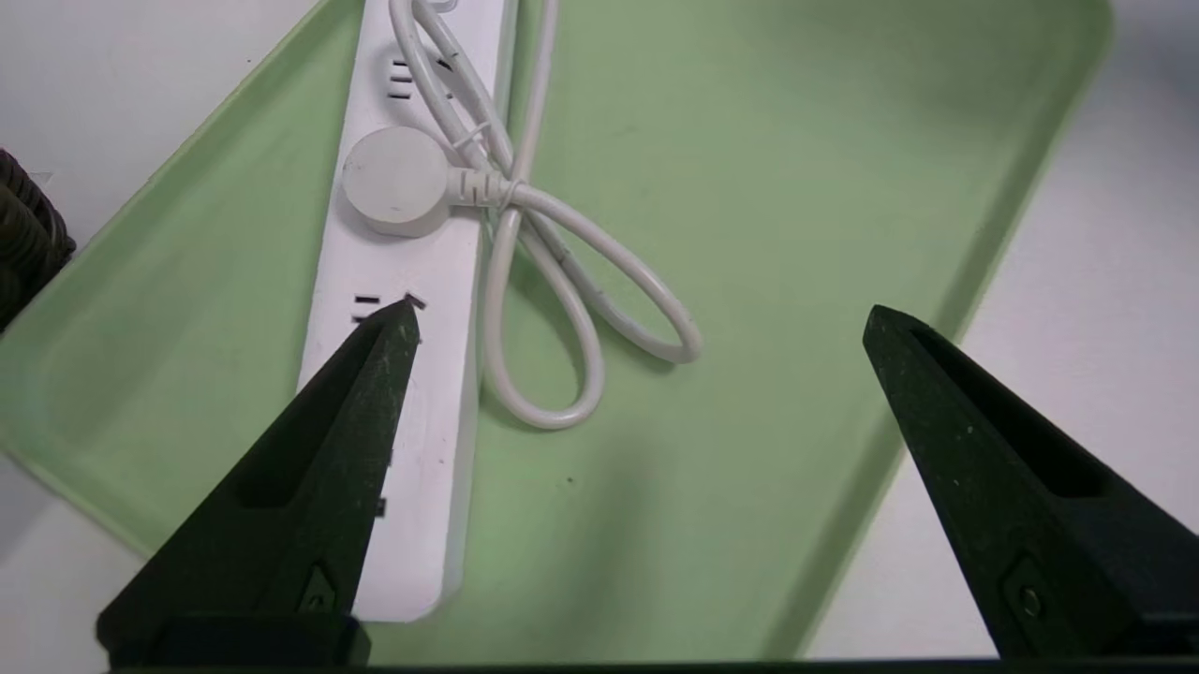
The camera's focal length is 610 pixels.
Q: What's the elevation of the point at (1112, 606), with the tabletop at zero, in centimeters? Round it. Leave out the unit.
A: 14
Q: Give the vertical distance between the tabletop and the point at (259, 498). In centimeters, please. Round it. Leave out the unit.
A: 13
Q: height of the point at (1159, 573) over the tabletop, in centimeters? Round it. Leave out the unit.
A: 14
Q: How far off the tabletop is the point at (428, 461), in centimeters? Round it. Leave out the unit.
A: 3
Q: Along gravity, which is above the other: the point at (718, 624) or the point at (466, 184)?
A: point at (466, 184)
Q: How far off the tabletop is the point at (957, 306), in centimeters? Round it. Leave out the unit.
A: 0
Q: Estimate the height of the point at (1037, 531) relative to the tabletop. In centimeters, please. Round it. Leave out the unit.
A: 13
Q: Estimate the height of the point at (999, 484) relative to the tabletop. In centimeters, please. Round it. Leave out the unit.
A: 12
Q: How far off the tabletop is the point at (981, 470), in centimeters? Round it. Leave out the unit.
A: 12
